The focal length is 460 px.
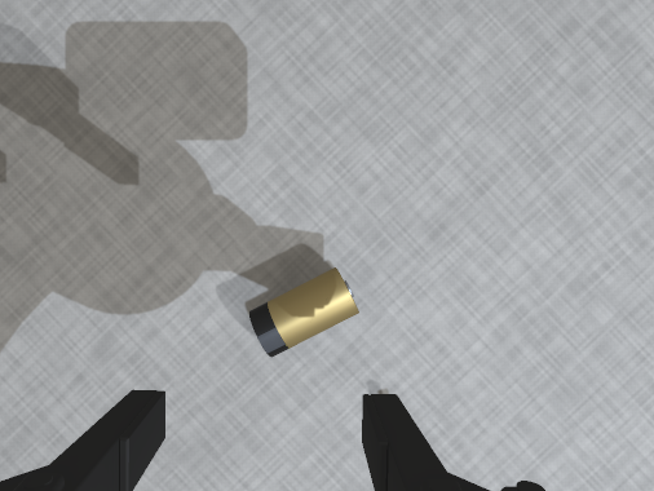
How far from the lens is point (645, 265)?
10.04 inches

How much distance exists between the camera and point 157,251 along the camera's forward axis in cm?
24.1

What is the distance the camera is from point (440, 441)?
0.25 metres

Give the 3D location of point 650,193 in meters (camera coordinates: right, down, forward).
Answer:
(0.172, -0.028, 0.253)

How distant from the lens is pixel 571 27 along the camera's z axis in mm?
247

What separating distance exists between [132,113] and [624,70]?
264 millimetres

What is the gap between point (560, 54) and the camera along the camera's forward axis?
0.25 metres

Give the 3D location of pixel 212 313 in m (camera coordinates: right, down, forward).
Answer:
(-0.062, 0.036, 0.244)

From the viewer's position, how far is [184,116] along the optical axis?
0.24 m

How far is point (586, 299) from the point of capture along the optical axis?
0.25 meters

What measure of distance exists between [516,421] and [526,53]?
19.8cm

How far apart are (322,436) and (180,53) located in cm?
22.0

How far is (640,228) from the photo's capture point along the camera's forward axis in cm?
25.4
